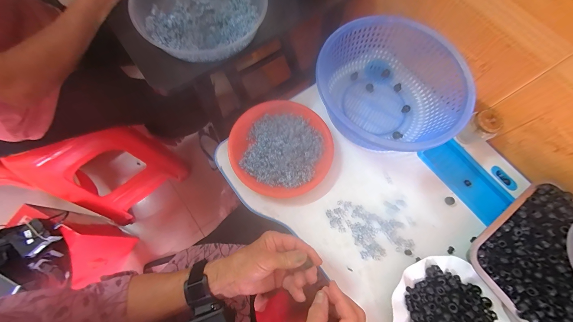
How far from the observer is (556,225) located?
40.1cm

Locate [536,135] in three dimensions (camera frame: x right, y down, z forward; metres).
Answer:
(0.450, -0.046, 0.443)

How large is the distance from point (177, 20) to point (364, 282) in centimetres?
56.4

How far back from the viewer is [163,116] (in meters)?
0.625

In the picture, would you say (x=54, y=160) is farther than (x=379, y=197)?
Yes

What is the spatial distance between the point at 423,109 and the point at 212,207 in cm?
89.1

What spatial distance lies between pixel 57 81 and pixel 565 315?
34.14 inches

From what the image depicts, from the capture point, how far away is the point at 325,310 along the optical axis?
0.307 meters

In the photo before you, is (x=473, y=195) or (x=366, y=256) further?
(x=473, y=195)

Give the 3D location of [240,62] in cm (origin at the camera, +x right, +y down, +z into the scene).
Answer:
(-11.1, -23.7, 59.3)

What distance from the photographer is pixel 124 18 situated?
440 mm

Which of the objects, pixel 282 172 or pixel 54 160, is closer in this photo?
pixel 282 172

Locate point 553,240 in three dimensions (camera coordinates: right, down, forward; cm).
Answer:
(43.1, 12.9, 39.8)

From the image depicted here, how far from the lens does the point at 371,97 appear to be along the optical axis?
1.784 ft

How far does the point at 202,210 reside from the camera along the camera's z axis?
3.547 ft

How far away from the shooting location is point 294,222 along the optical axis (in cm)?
44.8

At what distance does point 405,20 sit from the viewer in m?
0.481

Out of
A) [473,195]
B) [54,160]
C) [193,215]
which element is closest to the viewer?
[473,195]

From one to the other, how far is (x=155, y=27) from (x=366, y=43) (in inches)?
16.16

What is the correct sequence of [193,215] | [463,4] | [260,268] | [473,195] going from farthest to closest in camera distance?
[193,215] → [473,195] → [463,4] → [260,268]

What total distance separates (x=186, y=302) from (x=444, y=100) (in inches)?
22.68

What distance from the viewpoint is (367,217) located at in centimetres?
45.4

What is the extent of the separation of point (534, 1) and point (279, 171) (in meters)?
0.452
